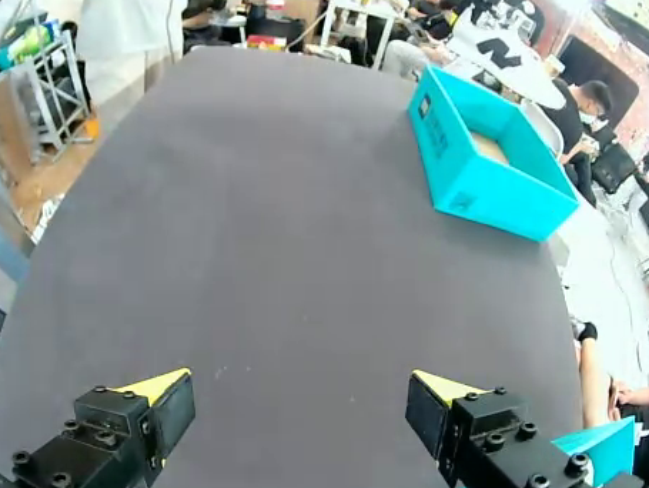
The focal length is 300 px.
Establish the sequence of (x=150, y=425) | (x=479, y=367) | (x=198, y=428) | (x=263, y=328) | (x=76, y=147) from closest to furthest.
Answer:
(x=150, y=425) → (x=198, y=428) → (x=263, y=328) → (x=479, y=367) → (x=76, y=147)

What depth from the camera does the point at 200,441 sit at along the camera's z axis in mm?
243

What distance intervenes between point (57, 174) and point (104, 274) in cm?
167.7

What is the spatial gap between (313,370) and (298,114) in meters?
0.499

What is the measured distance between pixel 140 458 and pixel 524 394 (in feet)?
1.626

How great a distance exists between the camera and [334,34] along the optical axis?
2416mm

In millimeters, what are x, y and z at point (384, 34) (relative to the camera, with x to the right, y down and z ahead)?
(539, -1780, 2070)

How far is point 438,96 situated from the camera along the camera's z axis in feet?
1.744

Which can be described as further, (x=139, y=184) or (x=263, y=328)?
(x=139, y=184)

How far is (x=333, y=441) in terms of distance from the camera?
275 mm

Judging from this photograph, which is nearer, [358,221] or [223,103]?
[358,221]

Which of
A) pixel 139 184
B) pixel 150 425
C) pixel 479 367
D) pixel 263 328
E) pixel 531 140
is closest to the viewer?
pixel 150 425

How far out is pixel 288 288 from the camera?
36.7 centimetres

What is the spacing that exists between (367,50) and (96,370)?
2.882 metres

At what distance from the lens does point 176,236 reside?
37.4cm

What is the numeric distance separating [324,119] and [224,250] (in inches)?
14.79

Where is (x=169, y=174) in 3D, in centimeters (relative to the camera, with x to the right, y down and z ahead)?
(-24.9, -11.7, 43.2)

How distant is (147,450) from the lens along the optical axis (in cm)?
6.1

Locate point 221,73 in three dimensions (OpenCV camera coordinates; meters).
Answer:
(-0.255, -0.450, 0.659)

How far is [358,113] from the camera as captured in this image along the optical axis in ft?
2.108

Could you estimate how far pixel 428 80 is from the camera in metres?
0.587

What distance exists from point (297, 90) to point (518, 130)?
58.3 cm

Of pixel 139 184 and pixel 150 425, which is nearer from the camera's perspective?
pixel 150 425
